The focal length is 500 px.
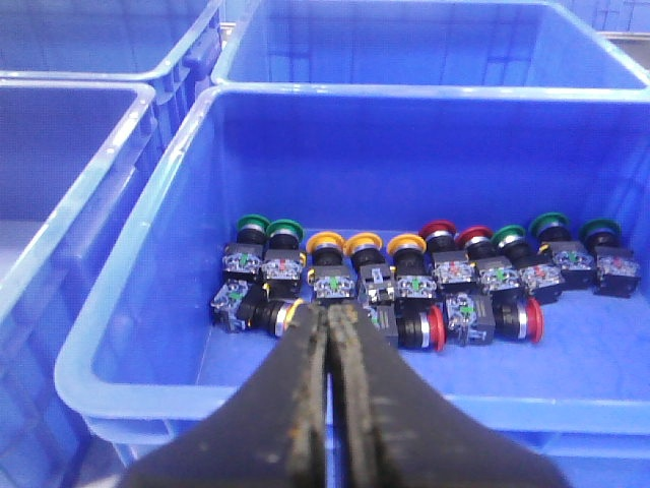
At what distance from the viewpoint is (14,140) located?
46.8 centimetres

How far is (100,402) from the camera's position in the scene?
202 mm

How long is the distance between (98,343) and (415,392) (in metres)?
0.193

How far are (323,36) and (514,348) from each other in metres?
0.471

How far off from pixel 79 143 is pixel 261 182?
170 mm

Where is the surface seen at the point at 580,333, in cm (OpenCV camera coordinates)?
(22.1, 9.5, 43.8)

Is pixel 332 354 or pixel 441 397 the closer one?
pixel 441 397

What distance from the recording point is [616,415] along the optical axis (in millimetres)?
204

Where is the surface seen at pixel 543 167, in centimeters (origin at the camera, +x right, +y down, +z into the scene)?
(20.8, -5.4, 48.0)

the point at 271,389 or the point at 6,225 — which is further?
the point at 6,225

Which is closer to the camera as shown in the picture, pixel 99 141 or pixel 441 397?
pixel 441 397

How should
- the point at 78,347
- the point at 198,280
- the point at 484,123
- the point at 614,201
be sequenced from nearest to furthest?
the point at 78,347 < the point at 198,280 < the point at 484,123 < the point at 614,201

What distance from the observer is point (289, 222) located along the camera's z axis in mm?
487

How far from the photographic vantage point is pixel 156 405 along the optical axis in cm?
20.1

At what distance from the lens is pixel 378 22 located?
666 mm

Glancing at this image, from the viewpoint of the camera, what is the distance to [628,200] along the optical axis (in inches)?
19.10

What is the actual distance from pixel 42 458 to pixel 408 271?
301 millimetres

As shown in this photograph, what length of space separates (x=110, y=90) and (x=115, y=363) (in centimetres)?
28.0

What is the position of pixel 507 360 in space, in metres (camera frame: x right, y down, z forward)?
(0.150, 0.113, 0.416)

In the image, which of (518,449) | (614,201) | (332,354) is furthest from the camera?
(614,201)

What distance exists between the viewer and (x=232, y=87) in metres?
0.443

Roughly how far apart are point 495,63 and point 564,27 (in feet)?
0.298

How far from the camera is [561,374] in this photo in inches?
16.05
